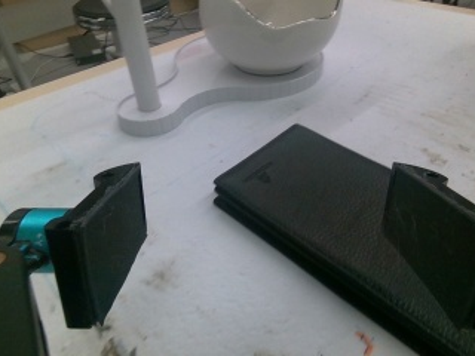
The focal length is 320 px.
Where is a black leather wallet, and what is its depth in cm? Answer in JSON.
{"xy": [305, 190], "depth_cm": 20.0}
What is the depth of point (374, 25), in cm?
47.3
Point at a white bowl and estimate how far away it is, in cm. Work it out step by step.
Location: (267, 34)
Endpoints: (207, 37), (330, 37)
Size in pixels = 330 - 207 = 123 px
Actual size ≈ 11.5 cm
Distance = focal length · actual size / size in pixels = 320 · 11.5 / 123 = 29.9 cm
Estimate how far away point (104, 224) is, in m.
0.076
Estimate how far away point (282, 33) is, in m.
0.272
